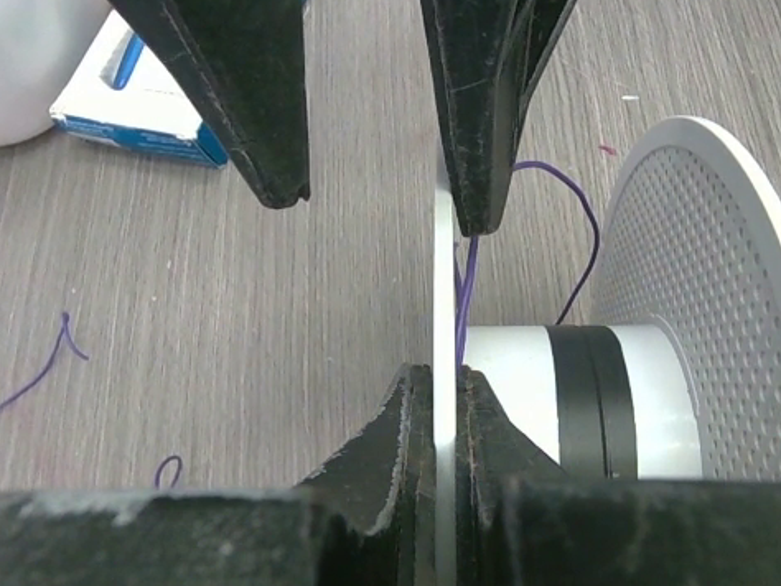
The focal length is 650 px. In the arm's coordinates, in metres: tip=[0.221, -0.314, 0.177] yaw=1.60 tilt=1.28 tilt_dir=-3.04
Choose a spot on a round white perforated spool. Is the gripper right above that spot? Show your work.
Round white perforated spool: pixel (704, 260)
Going straight down, the gripper lands at: (532, 476)
Gap right in the image ≈ 0.061 m
Gap up in the image ≈ 0.025 m
Image right, in the arm's axes = (cos(yaw), sin(yaw)) = (cos(1.60), sin(1.60)) = (-0.029, 1.000)
Image up, in the arm's axes = (-sin(yaw), cos(yaw)) = (-1.000, -0.029)
Move = gap right · image right + gap up · image up = 0.061 · (-0.029, 1.000) + 0.025 · (-1.000, -0.029) = (-0.027, 0.060) m
New position = tip + move = (0.221, -0.314) + (-0.027, 0.060) = (0.194, -0.254) m
Length of the move = √((-0.027)² + 0.060²) = 0.066 m
Lined up (within 0.02 m)? 0.066 ≥ 0.02, so no
